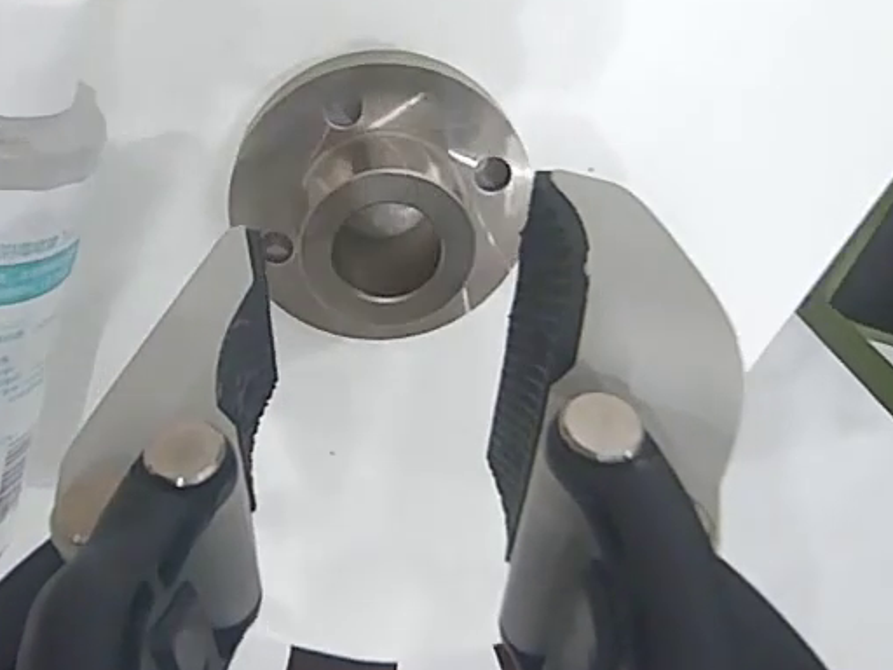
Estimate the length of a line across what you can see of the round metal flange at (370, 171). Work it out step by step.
Actual size ≈ 5.1 cm
Opposite edges: (316, 66), (448, 320)
Size in pixels = √((448 − 316)² + (320 − 66)²) = 286 px
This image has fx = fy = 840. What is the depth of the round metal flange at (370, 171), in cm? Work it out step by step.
Distance = focal length × actual size / size in pixels = 840 × 5.1 / 286 = 15.0 cm
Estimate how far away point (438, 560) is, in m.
0.21
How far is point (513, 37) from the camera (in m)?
0.15
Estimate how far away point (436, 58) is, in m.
0.15
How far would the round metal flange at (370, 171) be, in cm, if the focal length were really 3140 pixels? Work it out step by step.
Distance = focal length × actual size / size in pixels = 3140 × 5.1 / 286 = 56.0 cm
